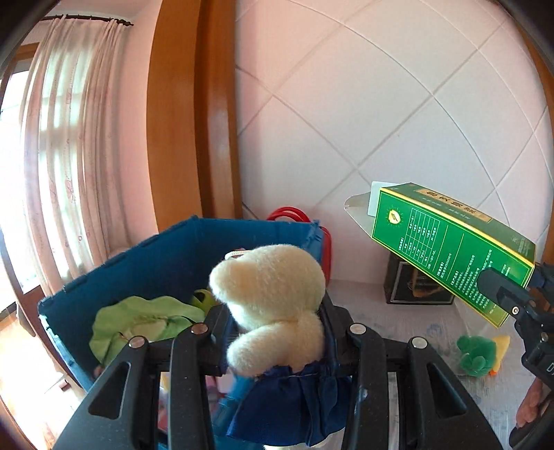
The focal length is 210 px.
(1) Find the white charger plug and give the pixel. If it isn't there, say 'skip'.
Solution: skip
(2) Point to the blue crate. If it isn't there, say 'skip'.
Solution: <166, 249>
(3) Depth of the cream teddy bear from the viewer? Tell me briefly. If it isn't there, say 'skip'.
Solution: The cream teddy bear lies at roughly 8.1 cm from the camera.
